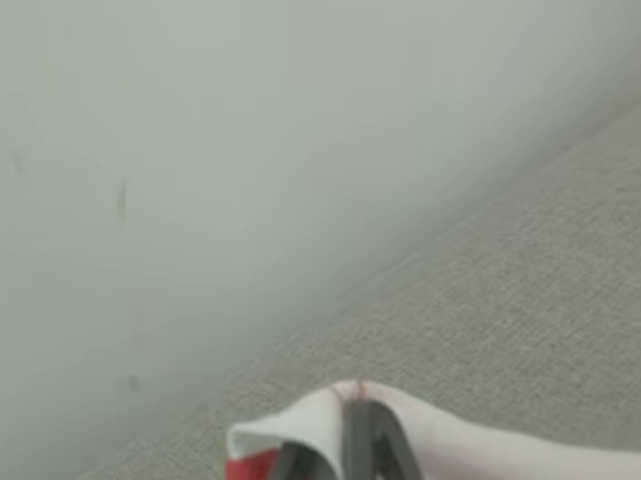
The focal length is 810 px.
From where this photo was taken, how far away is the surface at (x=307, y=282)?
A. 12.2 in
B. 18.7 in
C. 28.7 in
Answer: B. 18.7 in
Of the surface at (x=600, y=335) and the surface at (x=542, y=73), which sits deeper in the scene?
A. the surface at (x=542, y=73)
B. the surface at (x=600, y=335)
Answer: A. the surface at (x=542, y=73)
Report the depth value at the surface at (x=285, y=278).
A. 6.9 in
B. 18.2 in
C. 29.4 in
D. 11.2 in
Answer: B. 18.2 in
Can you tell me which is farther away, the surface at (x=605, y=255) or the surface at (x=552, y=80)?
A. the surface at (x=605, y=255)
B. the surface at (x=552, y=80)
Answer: B. the surface at (x=552, y=80)
